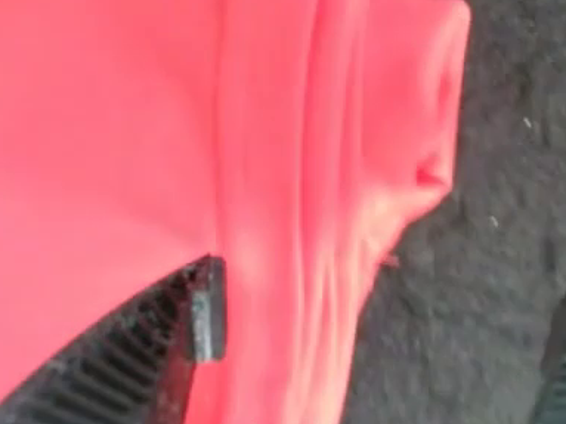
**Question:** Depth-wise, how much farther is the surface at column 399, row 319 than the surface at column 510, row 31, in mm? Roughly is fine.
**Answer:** 27 mm

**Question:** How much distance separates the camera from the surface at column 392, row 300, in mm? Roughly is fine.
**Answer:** 167 mm

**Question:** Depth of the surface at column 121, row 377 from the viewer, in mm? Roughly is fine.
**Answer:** 98 mm

